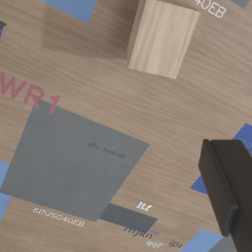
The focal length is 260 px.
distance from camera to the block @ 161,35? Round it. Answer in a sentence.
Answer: I'd say 0.15m.
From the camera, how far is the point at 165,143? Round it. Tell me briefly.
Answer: Estimated at 0.23m.
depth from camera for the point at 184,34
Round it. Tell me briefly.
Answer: Depth: 0.15m.
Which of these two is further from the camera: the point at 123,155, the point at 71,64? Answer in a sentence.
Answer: The point at 123,155, it's more distant.
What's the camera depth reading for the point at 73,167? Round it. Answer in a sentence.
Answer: I'd say 0.24m.
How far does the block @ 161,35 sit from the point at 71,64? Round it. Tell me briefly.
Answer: 0.07m or so.
